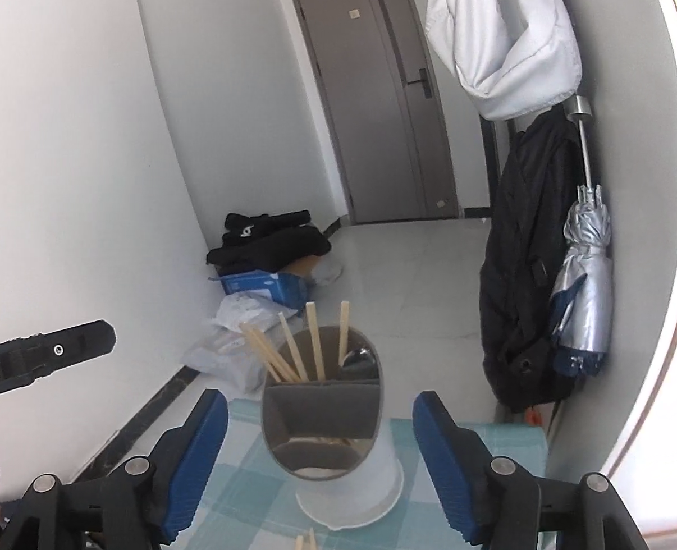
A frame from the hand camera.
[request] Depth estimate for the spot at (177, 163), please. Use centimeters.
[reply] In this image, the depth of the spot at (177, 163) is roughly 125.3 centimeters.
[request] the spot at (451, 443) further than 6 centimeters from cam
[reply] Yes.
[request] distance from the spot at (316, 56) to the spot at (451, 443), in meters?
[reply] The actual distance between the spot at (316, 56) and the spot at (451, 443) is close to 2.708 meters.
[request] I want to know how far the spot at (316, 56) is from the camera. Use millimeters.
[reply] The spot at (316, 56) has a depth from the camera of 2206 millimeters.
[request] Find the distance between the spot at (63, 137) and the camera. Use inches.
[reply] In this image, the depth of the spot at (63, 137) is roughly 31.1 inches.
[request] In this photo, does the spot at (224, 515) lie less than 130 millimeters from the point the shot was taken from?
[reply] No.
